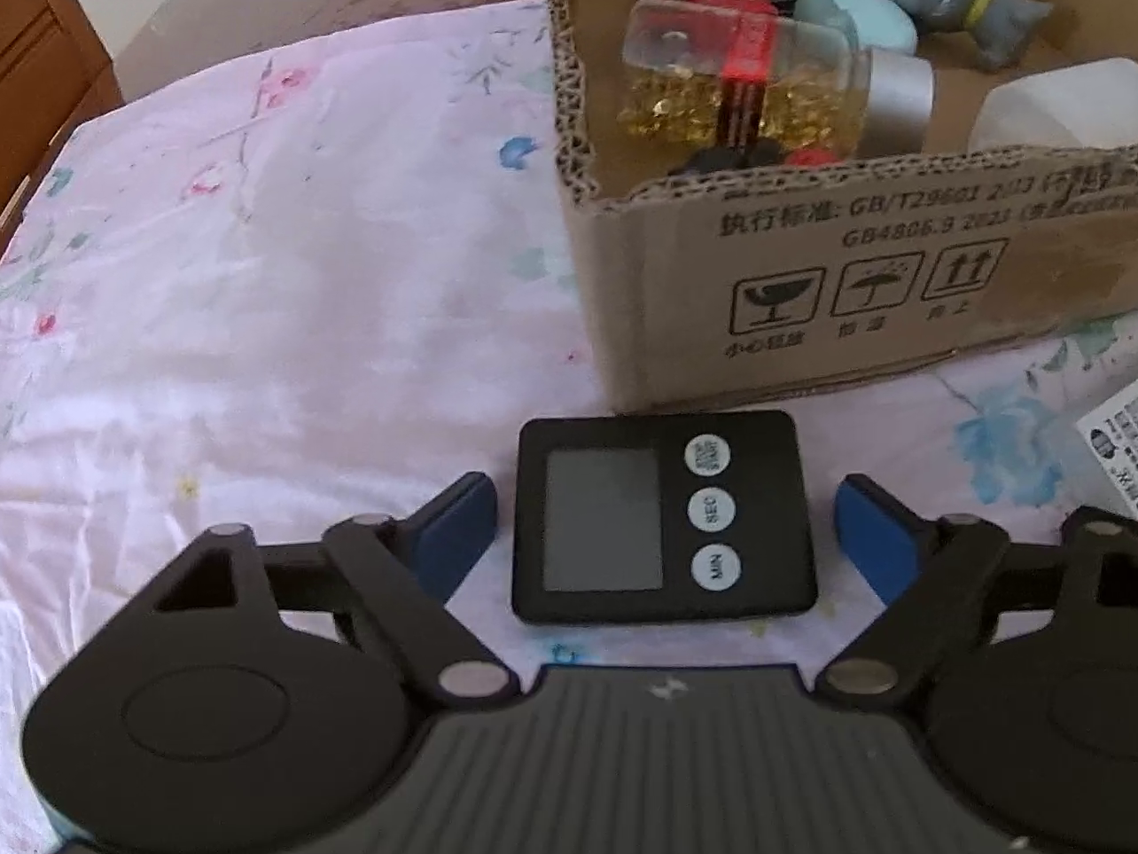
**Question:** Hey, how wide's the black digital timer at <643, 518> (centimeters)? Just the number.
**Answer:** 6.7

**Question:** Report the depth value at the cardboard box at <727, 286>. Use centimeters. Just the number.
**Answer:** 13.0

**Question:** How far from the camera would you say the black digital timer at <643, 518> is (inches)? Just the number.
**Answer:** 5.7

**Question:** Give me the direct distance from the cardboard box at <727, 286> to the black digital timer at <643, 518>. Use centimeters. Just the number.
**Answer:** 5.6

